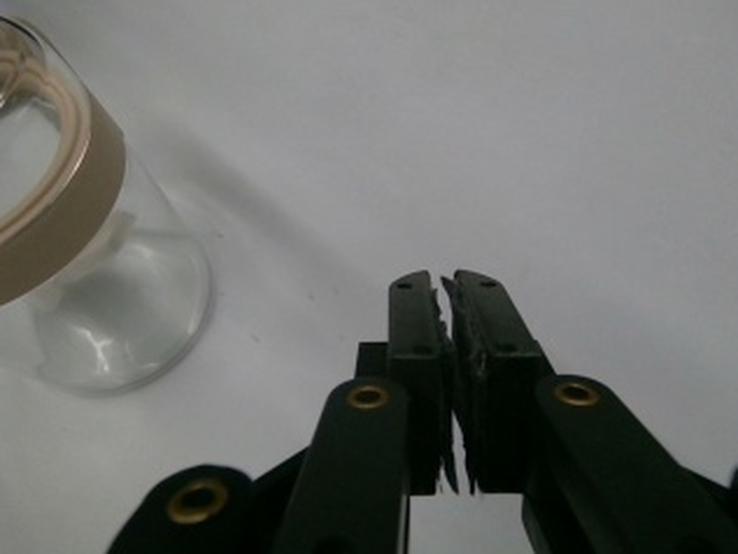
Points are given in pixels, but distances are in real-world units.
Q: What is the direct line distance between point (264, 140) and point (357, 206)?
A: 61 mm or so.
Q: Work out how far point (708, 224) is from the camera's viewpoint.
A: It's 212 mm away.
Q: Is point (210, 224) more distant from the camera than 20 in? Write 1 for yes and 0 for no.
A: 0
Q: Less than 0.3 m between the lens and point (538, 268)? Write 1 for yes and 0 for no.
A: 1
